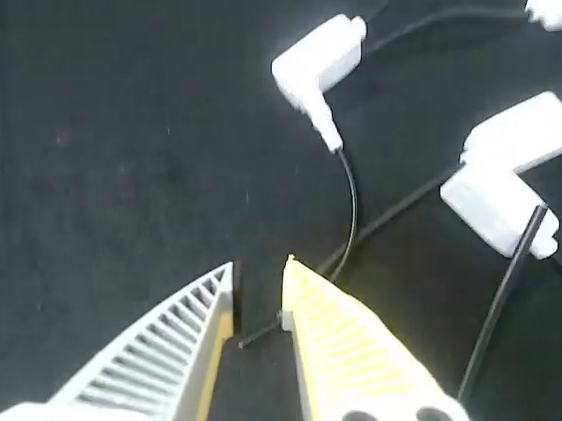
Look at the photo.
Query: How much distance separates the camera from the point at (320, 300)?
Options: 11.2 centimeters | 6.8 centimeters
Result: 11.2 centimeters
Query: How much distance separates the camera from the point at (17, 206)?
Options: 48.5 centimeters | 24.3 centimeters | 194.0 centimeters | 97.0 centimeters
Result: 24.3 centimeters
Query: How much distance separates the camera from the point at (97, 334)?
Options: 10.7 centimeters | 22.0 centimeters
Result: 22.0 centimeters
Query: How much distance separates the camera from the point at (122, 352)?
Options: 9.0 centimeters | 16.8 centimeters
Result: 9.0 centimeters
